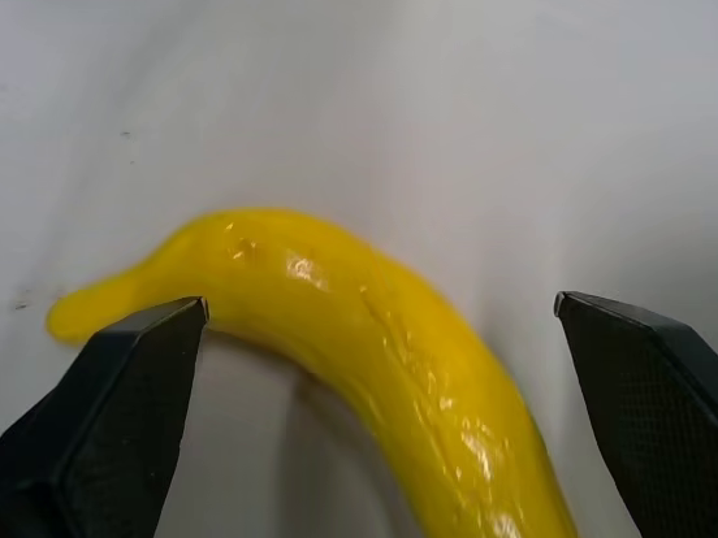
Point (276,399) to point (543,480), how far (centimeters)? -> around 5.8 centimetres
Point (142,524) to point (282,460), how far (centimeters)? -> around 4.4 centimetres
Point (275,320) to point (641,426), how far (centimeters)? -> around 6.7 centimetres
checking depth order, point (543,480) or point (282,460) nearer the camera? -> point (543,480)
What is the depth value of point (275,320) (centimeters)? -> around 10.4 centimetres
